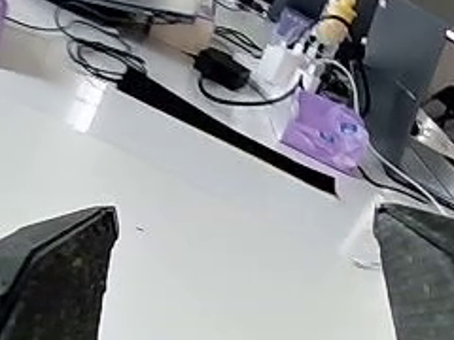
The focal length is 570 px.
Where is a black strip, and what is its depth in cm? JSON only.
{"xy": [139, 85], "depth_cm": 64.2}
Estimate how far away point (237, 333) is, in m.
0.368
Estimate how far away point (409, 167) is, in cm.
97.1
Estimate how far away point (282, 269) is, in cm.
47.1
